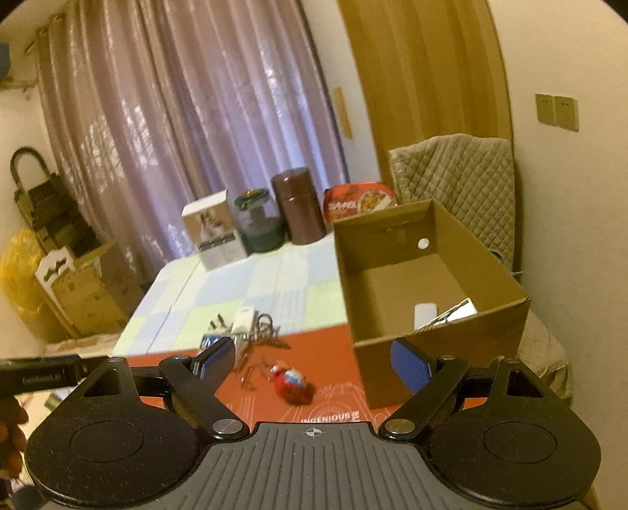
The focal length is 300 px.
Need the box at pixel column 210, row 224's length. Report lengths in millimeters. 199 millimeters
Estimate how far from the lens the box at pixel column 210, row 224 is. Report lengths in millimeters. 751 millimeters
